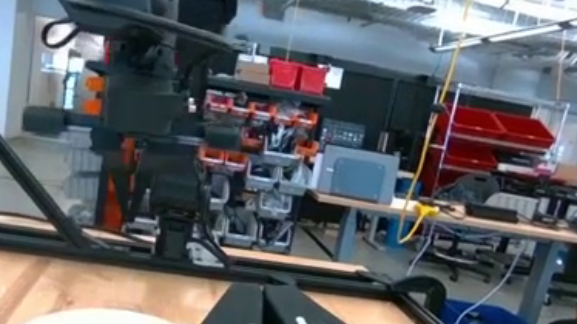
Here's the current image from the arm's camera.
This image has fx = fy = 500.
Input: Please determine how far apart the spot at pixel (529, 230) and the spot at pixel (432, 27) are. (in m)
Output: around 3.19 m
Input: Tell me the distance between the camera and the spot at pixel (529, 303). (in m)
Output: around 2.92 m
Input: i need the depth for the spot at pixel (546, 43)
(in m)
Output: around 5.46 m
Input: What's the extra depth of the spot at pixel (432, 27) beyond the spot at pixel (190, 264) in m?
Output: around 4.52 m
